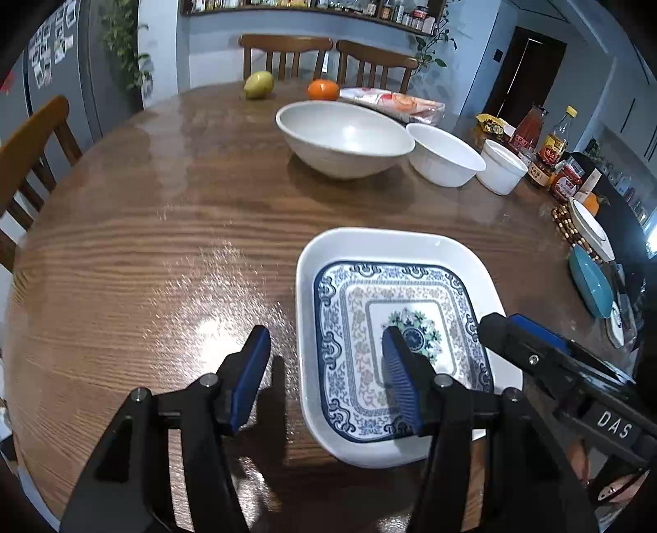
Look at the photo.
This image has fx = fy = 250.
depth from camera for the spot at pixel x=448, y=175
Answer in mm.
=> about 254 mm
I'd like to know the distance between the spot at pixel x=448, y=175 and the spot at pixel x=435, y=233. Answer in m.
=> about 0.089 m
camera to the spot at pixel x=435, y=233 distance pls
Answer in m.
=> about 0.223 m
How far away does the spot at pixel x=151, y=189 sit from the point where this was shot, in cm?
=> about 20.0 cm
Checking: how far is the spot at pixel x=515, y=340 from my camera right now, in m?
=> about 0.087 m
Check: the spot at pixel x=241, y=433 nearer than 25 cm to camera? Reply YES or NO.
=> YES
